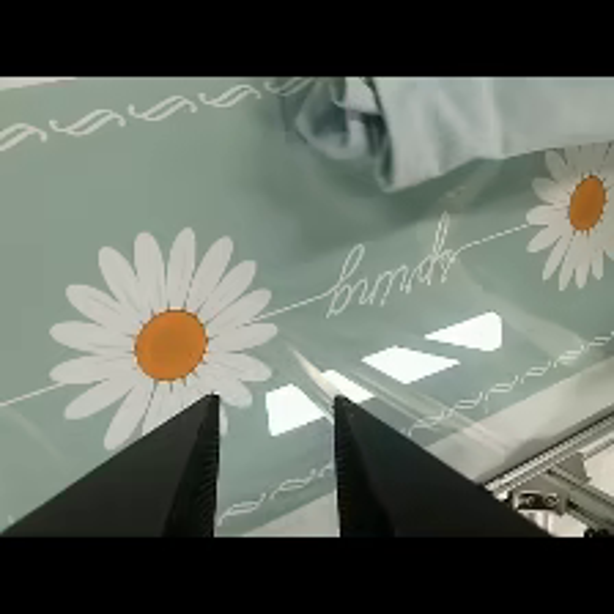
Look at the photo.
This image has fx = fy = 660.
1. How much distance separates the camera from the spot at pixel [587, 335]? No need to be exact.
Approximately 20 inches
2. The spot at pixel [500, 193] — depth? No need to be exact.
Approximately 16 inches
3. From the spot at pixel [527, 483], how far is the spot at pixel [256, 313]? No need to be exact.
Approximately 10 inches
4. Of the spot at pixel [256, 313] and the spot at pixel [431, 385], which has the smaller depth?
The spot at pixel [256, 313]
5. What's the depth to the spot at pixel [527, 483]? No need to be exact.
Approximately 19 inches
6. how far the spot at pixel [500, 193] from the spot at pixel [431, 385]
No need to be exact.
Approximately 5 inches
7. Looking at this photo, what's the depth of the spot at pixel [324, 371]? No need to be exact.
Approximately 15 inches
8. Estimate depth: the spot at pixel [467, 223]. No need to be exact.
Approximately 16 inches
